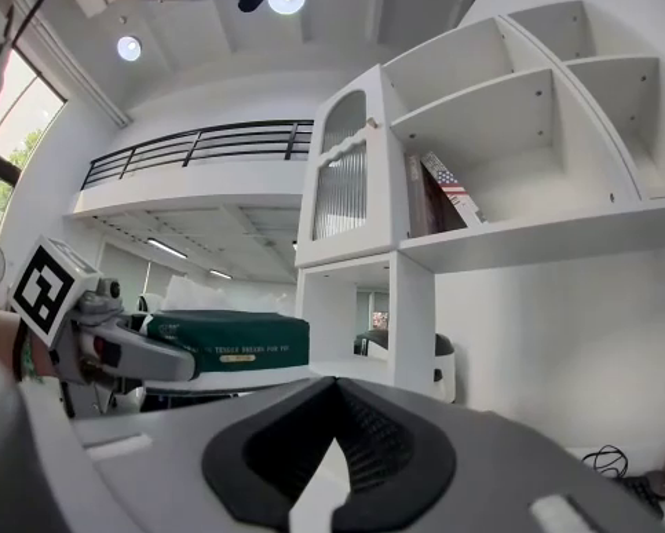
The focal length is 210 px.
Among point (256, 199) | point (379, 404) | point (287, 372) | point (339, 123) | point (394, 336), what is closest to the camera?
point (379, 404)

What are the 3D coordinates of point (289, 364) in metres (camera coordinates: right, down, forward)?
(-0.040, 0.090, 0.179)

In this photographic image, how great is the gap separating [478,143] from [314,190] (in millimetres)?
463

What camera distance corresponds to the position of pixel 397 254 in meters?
0.371

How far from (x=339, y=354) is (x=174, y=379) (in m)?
0.531

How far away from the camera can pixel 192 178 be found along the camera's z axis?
7.332 ft

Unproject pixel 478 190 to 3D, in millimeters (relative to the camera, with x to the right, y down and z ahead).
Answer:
(403, -216, 493)

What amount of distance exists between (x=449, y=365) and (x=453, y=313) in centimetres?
35.2

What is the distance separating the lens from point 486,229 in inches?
10.45

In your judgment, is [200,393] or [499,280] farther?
[499,280]

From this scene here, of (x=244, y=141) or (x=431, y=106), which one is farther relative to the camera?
(x=244, y=141)

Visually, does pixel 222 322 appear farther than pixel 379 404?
Yes

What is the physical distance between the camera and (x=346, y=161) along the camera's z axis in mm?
521

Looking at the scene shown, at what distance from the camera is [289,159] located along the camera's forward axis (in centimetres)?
240.1

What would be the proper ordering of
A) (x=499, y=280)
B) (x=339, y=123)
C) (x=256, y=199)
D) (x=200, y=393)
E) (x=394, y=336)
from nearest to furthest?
1. (x=200, y=393)
2. (x=394, y=336)
3. (x=339, y=123)
4. (x=499, y=280)
5. (x=256, y=199)

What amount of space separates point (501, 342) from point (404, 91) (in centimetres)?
117.8

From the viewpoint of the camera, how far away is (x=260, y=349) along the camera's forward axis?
0.170 meters

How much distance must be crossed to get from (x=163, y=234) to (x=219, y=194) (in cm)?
240.2

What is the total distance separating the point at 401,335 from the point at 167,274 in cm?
705.3

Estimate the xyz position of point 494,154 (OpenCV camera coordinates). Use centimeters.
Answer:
(44.1, -31.2, 44.6)

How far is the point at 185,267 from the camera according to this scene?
5426mm

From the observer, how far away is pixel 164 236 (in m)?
3.595

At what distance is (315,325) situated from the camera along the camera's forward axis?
55.3 cm
